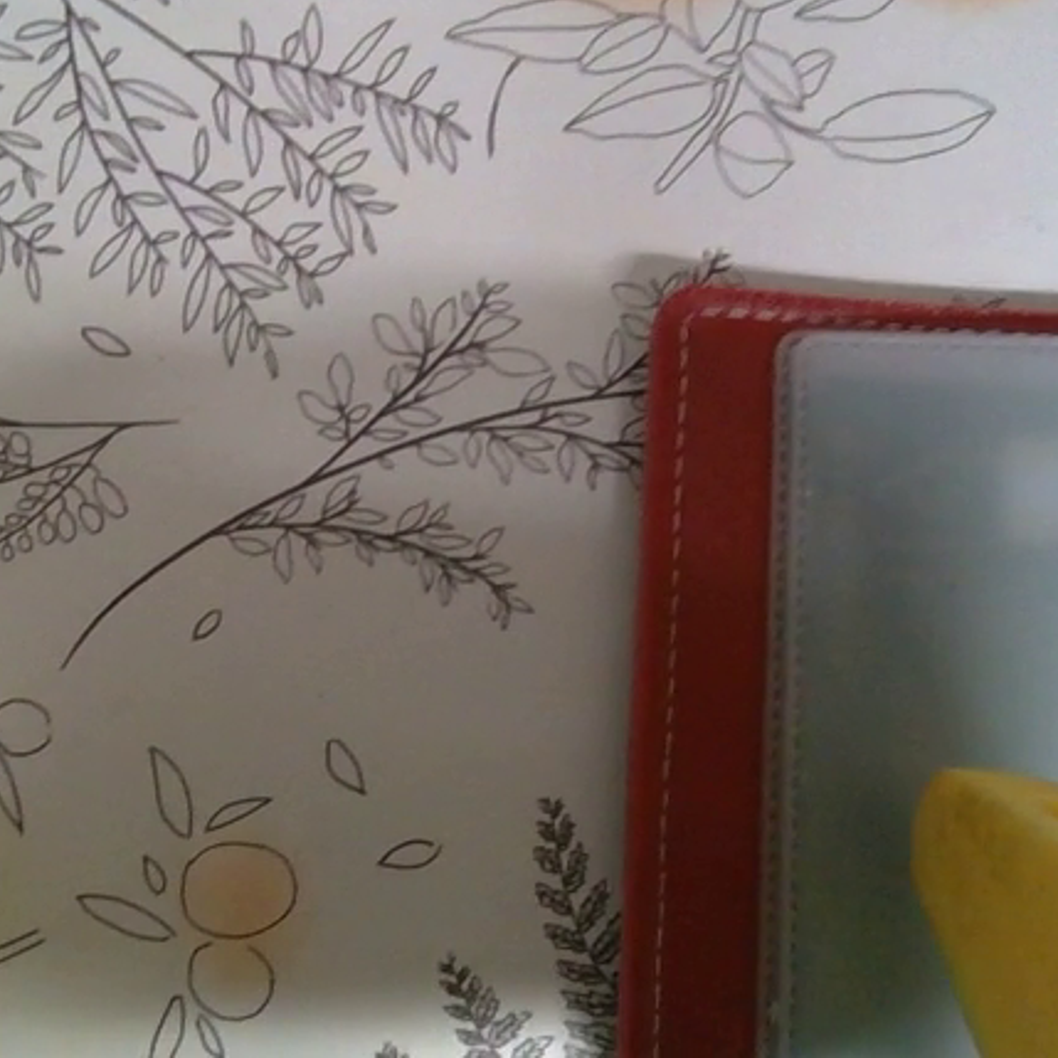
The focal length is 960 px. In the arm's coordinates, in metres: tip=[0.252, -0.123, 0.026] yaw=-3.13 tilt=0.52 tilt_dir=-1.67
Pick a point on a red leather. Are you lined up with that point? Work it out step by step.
Red leather: pixel (694, 805)
Spot straight below the gripper: (435, 781)
Gap right in the picture ≈ 0.027 m
Gap up in the picture ≈ -0.001 m
Picture right, in the arm's axes = (cos(yaw), sin(yaw)) = (cos(-3.13), sin(-3.13)) = (-1.000, -0.012)
Picture up, in the arm's axes = (-sin(yaw), cos(yaw)) = (0.012, -1.000)
Move = gap right × picture right + gap up × picture up = 0.027 × (-1.000, -0.012) + (-0.001) × (0.012, -1.000) = (-0.027, 0.001) m
New position = tip + move = (0.252, -0.123) + (-0.027, 0.001) = (0.225, -0.122) m
Distance to move = √((-0.027)² + 0.001²) = 0.027 m
Lined up (within 0.02 m)? 0.027 ≥ 0.02, so no
